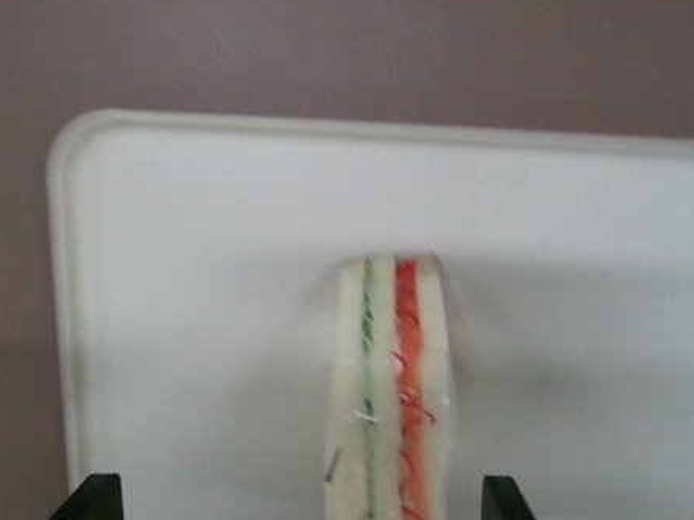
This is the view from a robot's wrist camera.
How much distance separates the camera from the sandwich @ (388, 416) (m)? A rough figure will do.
0.27 m
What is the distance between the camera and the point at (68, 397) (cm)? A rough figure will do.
34 cm
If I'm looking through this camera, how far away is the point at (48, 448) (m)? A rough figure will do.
0.34 m
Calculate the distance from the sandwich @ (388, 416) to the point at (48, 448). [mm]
208 mm
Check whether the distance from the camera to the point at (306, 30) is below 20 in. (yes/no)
yes
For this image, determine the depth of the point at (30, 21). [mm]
302 mm
